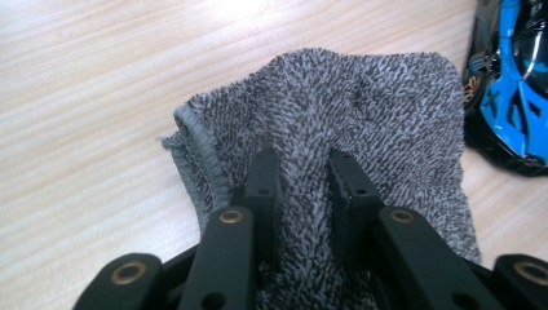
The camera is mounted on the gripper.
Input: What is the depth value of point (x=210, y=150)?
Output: 9.1 cm
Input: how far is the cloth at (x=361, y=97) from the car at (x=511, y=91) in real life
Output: 9.4 cm
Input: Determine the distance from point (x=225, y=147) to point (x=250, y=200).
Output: 2.8 cm
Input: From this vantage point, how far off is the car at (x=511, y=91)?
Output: 13.5 cm
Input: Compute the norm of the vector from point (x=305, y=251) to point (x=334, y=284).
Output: 1.2 cm
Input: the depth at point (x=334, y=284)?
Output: 7.6 cm
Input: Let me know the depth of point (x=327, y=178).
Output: 8.4 cm
